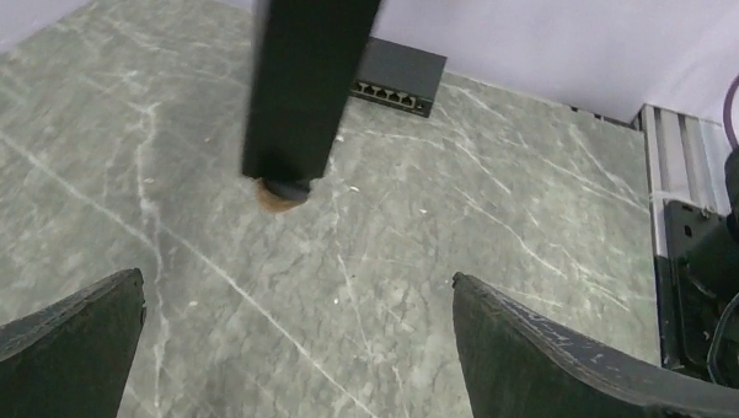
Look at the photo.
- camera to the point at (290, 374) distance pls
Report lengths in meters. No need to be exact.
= 0.36
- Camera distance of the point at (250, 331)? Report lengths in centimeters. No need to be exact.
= 38
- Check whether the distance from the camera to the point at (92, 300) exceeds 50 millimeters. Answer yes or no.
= yes
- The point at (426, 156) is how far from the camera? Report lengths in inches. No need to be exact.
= 22
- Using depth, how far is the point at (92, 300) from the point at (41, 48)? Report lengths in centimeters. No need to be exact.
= 59
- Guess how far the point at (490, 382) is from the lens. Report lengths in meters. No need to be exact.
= 0.12
